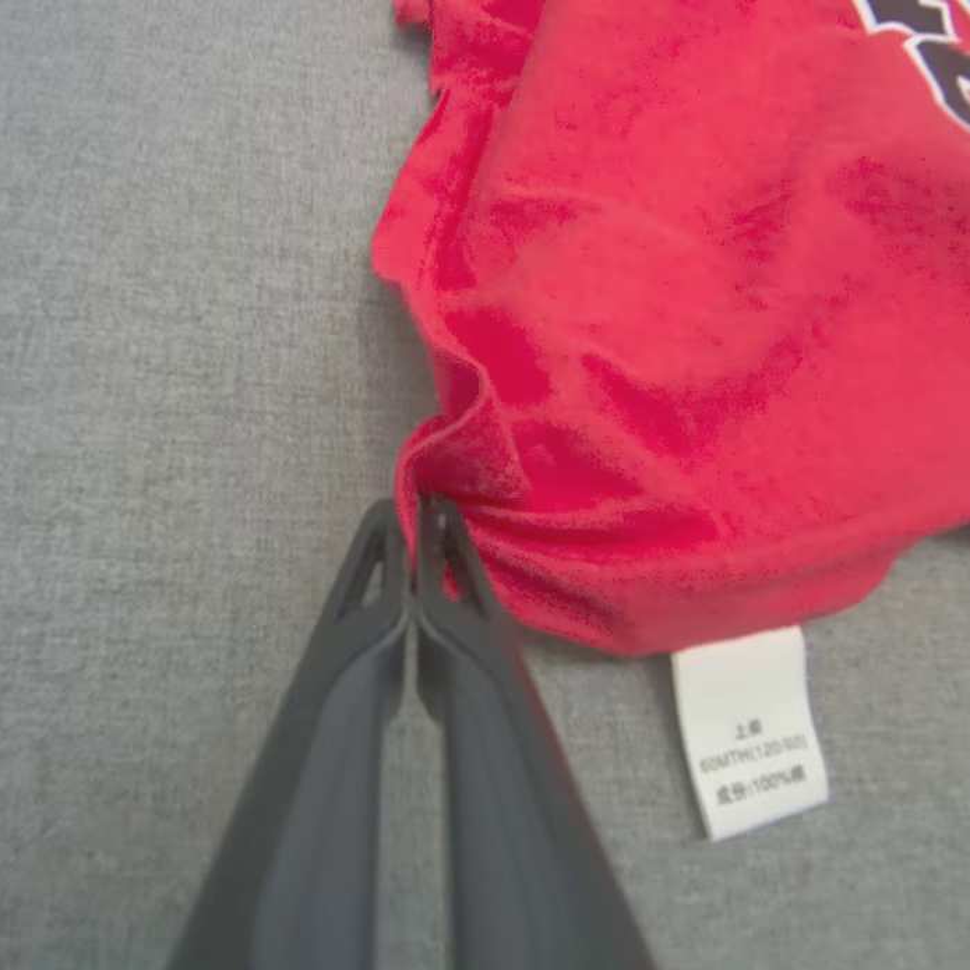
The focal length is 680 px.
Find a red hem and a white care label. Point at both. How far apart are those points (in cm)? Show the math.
Red hem: pixel (475, 473), depth ~ 11.7 cm
White care label: pixel (747, 730), depth ~ 11.9 cm
Difference in the image plane ~ 6.7 cm
Depth difference = 11.9 - 11.7 = 0.2 cm
Straight-line distance = sqrt(difference in the image plane**2 + depth difference**2) = sqrt(6.7**2 + 0.2**2) = 6.7 cm
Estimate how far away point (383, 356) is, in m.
0.141
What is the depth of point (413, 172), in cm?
16.2
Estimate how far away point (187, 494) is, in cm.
12.2
